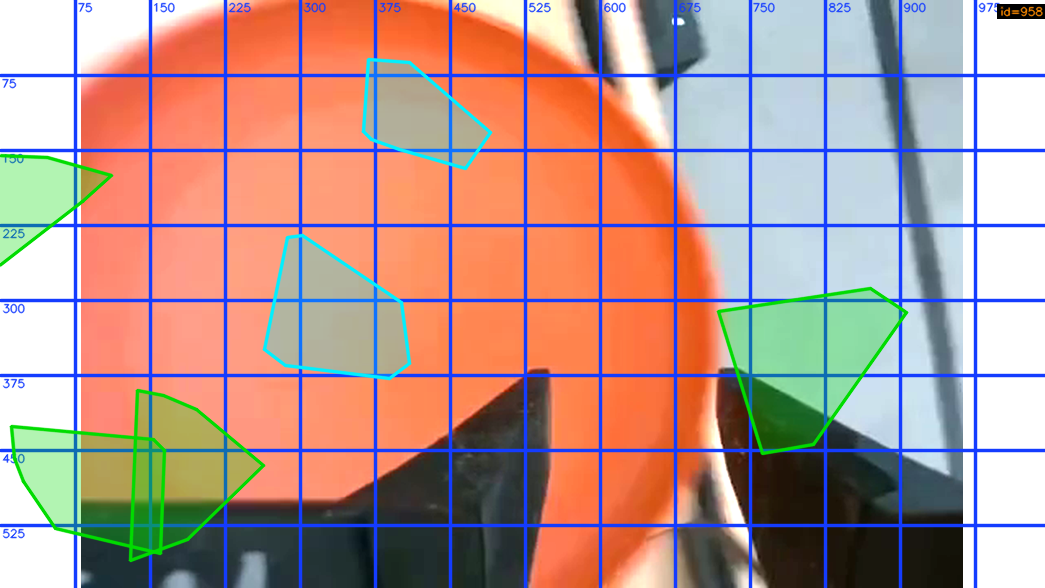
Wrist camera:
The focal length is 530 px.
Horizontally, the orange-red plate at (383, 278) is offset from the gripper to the left.
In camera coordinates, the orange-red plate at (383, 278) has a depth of 7.6 in.
